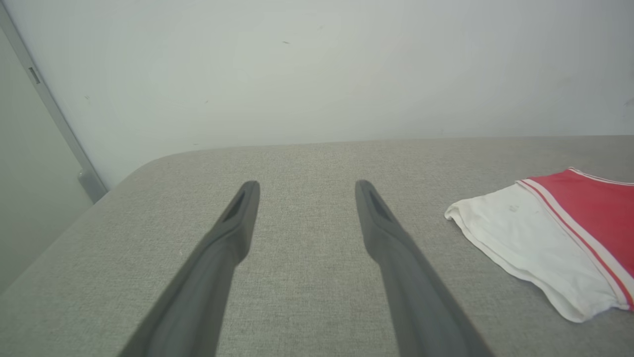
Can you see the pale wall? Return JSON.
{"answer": true}

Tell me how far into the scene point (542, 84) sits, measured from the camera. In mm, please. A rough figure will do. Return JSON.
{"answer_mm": 534}

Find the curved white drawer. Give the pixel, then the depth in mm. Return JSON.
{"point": null, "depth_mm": null}

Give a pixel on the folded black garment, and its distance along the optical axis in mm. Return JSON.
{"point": null, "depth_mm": null}

